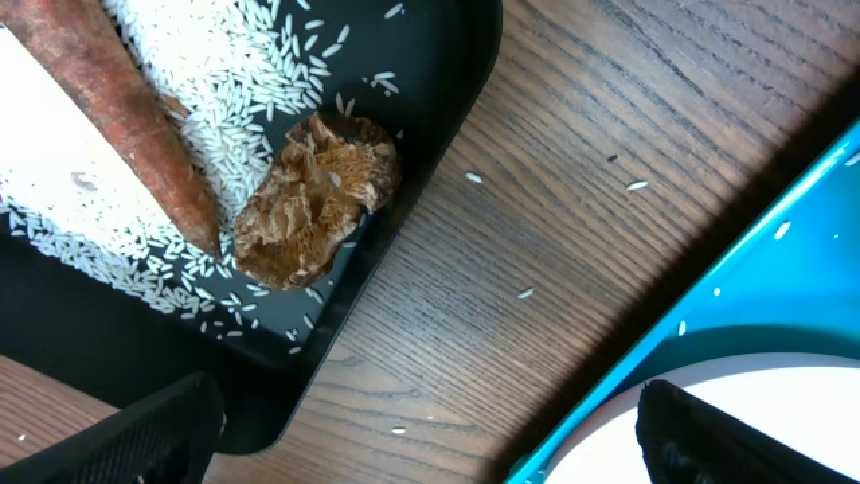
How far do the fingertips need to slide left or right to match up with the sausage seen at 63,31?
(A) right by 107 millimetres (B) left by 107 millimetres
(B) left by 107 millimetres
Forward gap along the approach axis between gripper tips and the sausage seen at 63,31?
(A) 70 millimetres (B) 34 millimetres (C) 144 millimetres
(A) 70 millimetres
Quick sanity check: is the black tray seen at 85,334 closer than 120 millimetres to the end effector tips?
(A) Yes (B) No
(B) No
How far is the teal tray seen at 771,301 in front of your fingers, counting only the direction they point?
(A) 61 millimetres (B) 28 millimetres (C) 41 millimetres
(A) 61 millimetres
